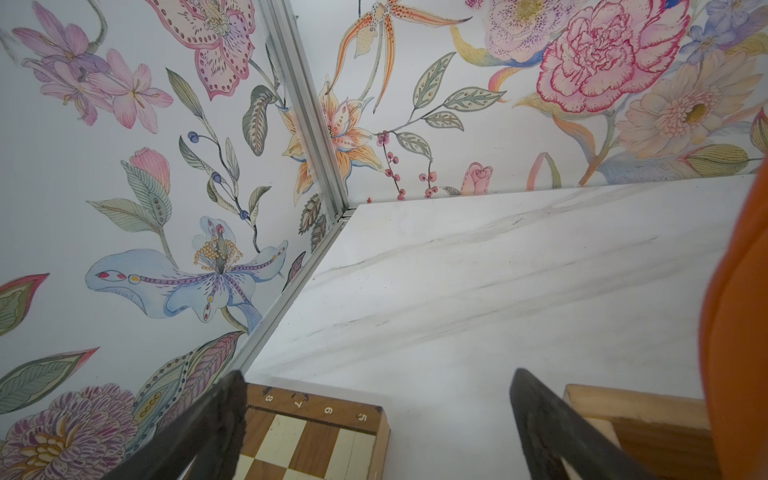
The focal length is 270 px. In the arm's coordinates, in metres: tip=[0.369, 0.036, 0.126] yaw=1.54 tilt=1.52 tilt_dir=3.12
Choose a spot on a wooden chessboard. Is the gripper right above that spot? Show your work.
Wooden chessboard: at (307, 440)
Going straight down, the gripper lands: below the picture
Gap right in the picture ≈ -0.066 m
Gap up in the picture ≈ 0.030 m
Picture right, in the arm's axes = (cos(yaw), sin(yaw)) = (cos(1.54), sin(1.54)) = (0.031, 1.000)
Picture up, in the arm's axes = (-sin(yaw), cos(yaw)) = (-1.000, 0.031)
Move = gap right * picture right + gap up * picture up = -0.066 * (0.031, 1.000) + 0.030 * (-1.000, 0.031) = (-0.032, -0.065) m
New position = tip + move = (0.369, 0.036) + (-0.032, -0.065) = (0.337, -0.029) m
Distance to move = sqrt((-0.032)^2 + (-0.065)^2) = 0.072 m
Lined up (within 0.02 m)? 0.072 >= 0.02, so no
